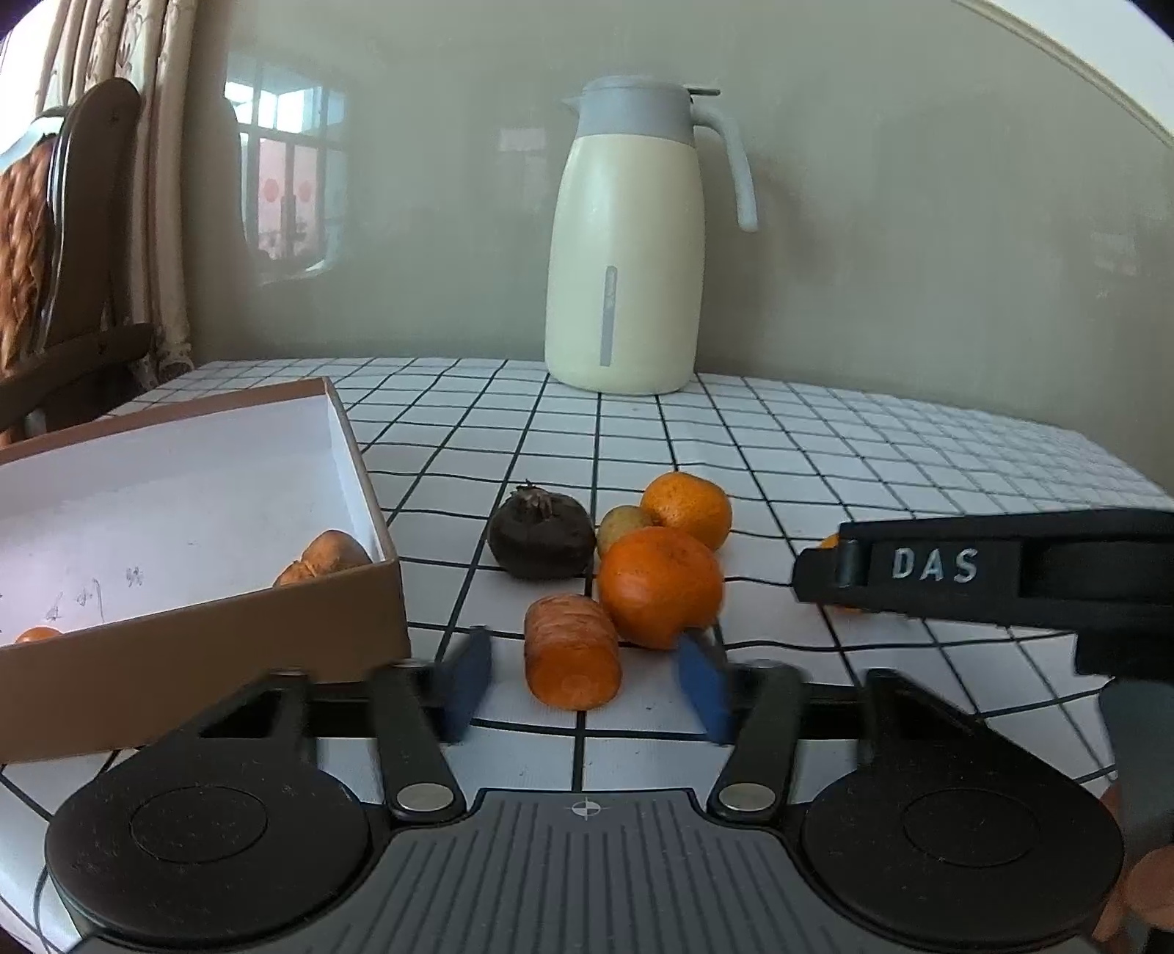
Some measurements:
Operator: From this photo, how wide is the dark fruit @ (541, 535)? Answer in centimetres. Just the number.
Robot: 4
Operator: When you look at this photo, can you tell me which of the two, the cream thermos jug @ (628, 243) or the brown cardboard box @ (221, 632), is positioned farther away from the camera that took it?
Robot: cream thermos jug
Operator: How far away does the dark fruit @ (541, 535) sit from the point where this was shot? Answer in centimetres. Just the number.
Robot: 20
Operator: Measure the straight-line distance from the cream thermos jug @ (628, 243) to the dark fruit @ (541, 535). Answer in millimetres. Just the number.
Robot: 284
